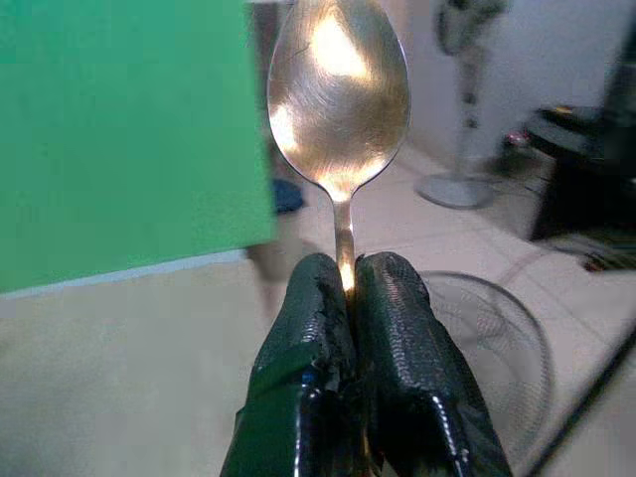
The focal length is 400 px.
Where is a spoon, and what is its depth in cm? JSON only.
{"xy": [339, 96], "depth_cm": 11.7}
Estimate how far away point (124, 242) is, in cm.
37.3
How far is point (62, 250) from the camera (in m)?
0.36
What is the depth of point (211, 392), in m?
0.29
